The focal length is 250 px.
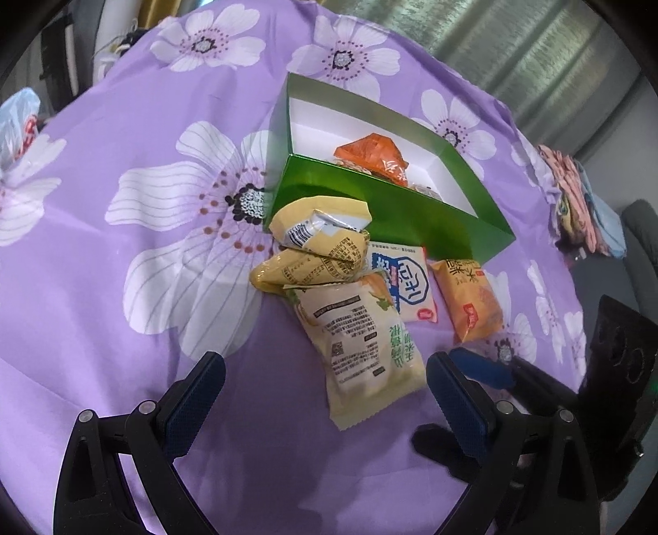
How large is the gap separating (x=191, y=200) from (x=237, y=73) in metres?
0.347

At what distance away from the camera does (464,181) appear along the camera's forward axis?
0.996 ft

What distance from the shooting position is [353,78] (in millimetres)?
392

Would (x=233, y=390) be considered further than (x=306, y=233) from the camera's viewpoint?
No

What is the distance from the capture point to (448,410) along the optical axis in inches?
3.17

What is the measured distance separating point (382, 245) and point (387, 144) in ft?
0.397

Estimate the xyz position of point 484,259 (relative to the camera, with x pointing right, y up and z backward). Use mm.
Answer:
(192, 27, -265)

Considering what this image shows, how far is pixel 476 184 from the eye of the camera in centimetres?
28.5

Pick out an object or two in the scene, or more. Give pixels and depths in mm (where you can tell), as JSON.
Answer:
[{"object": "cream packet", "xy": [362, 342], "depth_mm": 135}, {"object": "purple flowered cloth", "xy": [103, 296]}, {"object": "orange-yellow packet", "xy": [469, 298], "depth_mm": 199}, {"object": "green box", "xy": [395, 210], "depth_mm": 176}, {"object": "orange packet", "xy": [372, 159], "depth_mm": 233}]

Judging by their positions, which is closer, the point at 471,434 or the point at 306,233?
the point at 471,434

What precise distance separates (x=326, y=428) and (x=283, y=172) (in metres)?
0.148

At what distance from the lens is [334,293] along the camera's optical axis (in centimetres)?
14.4

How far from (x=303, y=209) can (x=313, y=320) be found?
64 mm

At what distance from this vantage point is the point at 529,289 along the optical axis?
352mm

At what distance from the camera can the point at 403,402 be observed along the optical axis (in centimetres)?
15.3

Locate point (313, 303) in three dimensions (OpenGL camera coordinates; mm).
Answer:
(-7, -12, -141)

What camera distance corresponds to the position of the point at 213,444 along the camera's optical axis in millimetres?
97

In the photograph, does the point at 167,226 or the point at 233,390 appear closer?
the point at 233,390
